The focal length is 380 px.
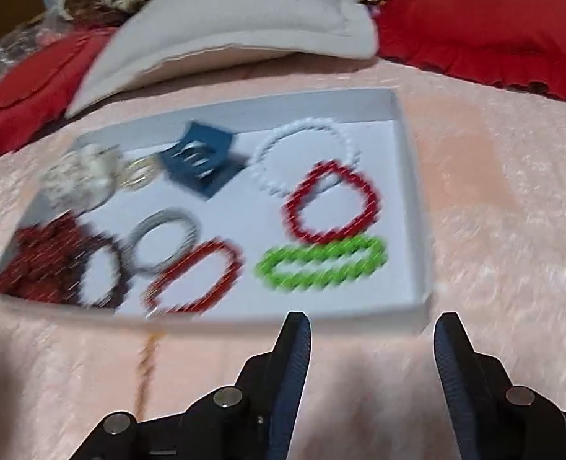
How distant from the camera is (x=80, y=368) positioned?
22.0 cm

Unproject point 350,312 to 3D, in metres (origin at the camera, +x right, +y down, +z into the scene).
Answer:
(0.034, 0.042, 0.191)

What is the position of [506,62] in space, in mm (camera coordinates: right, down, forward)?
(227, -180, 323)

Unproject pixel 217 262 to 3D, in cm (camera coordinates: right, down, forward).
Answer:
(-4.3, 2.1, 24.9)

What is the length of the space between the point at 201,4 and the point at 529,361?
1.586 feet

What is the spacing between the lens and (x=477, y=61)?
0.341m

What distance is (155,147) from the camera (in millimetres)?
371

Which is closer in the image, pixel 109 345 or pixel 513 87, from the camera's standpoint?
pixel 109 345

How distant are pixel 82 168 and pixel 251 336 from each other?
0.227 metres

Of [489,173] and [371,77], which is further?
[371,77]

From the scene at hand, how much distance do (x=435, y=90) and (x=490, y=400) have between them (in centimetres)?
33.2

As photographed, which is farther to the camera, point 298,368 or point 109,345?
point 109,345

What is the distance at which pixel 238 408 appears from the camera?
0.077 m

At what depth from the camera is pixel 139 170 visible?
0.346m

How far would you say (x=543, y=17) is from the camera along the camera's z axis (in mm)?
299

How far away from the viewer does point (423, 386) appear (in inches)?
6.60

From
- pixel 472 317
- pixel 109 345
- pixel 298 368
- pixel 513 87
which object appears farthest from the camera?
pixel 513 87

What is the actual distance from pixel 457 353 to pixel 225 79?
0.438 metres

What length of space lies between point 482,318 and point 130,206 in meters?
0.281

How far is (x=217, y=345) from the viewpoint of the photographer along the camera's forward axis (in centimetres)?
21.2

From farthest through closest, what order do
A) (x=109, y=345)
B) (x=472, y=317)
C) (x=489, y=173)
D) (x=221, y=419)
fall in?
(x=489, y=173) > (x=109, y=345) > (x=472, y=317) > (x=221, y=419)

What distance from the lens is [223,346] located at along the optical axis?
8.27 inches

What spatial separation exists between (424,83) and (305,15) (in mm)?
149
